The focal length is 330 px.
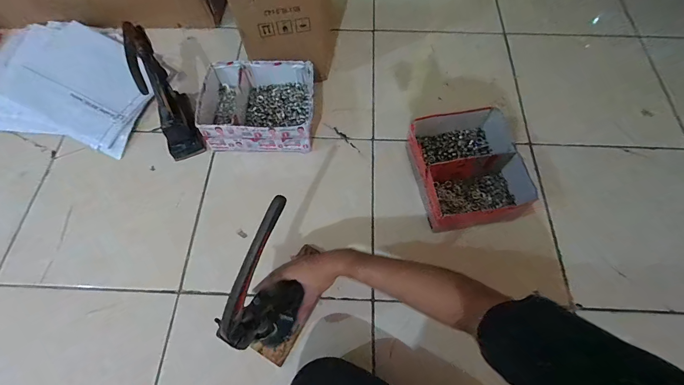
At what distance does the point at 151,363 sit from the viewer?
0.631 meters

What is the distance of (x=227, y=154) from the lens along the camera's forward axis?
83.8 centimetres

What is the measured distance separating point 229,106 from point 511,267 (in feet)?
2.574

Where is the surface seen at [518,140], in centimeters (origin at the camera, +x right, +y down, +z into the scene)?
(45.7, -13.3, 86.1)

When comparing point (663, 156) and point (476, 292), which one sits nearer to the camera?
point (476, 292)

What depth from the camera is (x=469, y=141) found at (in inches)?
32.74

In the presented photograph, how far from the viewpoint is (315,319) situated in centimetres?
66.6

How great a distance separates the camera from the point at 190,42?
1024 mm

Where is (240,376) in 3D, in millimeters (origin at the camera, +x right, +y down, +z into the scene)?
(-187, 338, 614)

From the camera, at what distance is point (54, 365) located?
652 mm

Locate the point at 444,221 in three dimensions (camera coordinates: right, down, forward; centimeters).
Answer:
(22.6, 6.3, 73.0)

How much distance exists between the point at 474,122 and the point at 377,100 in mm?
262

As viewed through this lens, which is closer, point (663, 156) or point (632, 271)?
point (632, 271)

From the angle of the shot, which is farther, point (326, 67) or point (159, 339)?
point (326, 67)

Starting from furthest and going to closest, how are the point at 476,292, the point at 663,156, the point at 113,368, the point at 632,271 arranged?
the point at 663,156 → the point at 632,271 → the point at 113,368 → the point at 476,292

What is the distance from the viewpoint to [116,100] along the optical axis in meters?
0.846

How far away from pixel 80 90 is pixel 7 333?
57.5cm

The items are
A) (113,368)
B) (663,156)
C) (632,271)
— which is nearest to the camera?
(113,368)

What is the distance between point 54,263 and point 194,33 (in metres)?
0.738

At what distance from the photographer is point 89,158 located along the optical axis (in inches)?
33.09

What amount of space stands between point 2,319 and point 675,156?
1577mm

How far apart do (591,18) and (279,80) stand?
127.6 centimetres

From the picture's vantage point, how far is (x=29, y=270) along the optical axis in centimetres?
72.0
